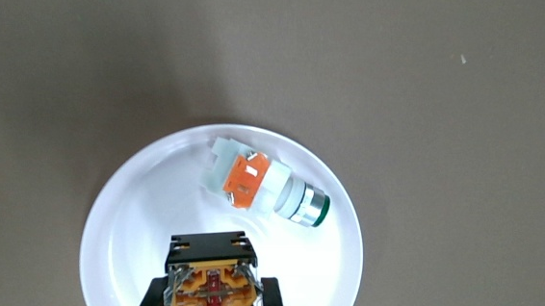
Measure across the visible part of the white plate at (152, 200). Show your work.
Actual size: about 17.8 cm
Opposite edges: (86, 221), (360, 234)
Size in the image = sqrt((360 - 86)^2 + (234 - 221)^2) = 274 px
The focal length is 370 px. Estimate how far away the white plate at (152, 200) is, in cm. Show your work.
Distance = focal length * actual size / size in the image = 370 * 17.8 / 274 = 24.0 cm
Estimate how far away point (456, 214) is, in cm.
27.3
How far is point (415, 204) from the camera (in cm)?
26.9
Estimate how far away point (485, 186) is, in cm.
27.2
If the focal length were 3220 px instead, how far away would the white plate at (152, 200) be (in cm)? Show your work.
Distance = focal length * actual size / size in the image = 3220 * 17.8 / 274 = 209.2 cm
